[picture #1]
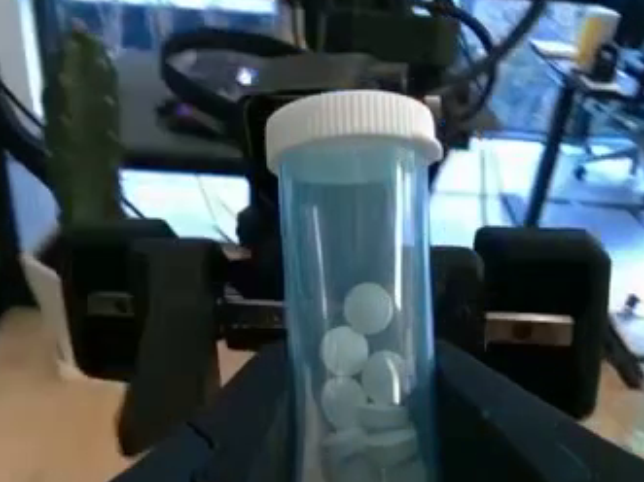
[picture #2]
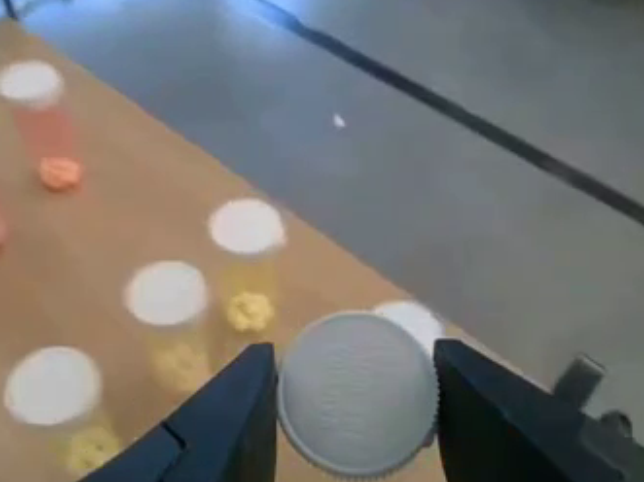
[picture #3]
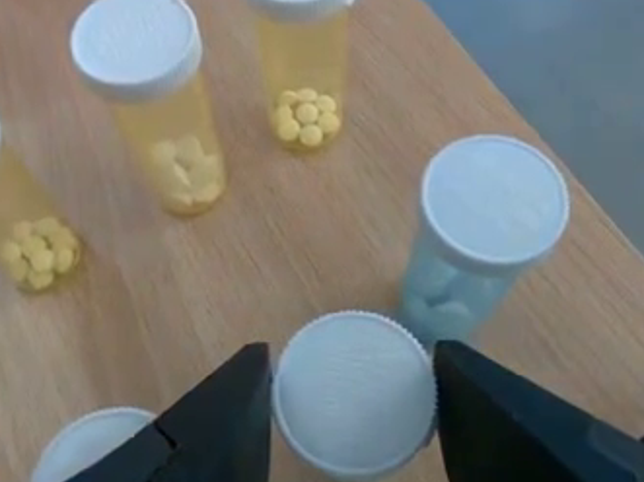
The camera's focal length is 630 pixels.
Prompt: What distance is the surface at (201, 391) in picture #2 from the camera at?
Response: Looks like 3.3 inches.

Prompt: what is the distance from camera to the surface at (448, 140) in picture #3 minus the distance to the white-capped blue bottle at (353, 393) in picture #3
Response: About 3.7 inches further away.

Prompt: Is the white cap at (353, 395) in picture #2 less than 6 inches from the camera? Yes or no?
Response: Yes.

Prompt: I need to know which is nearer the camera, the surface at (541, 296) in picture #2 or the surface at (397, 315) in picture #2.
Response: Going with the surface at (397, 315) in picture #2.

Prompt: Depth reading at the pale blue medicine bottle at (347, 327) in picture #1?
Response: 3.6 inches, roughly.

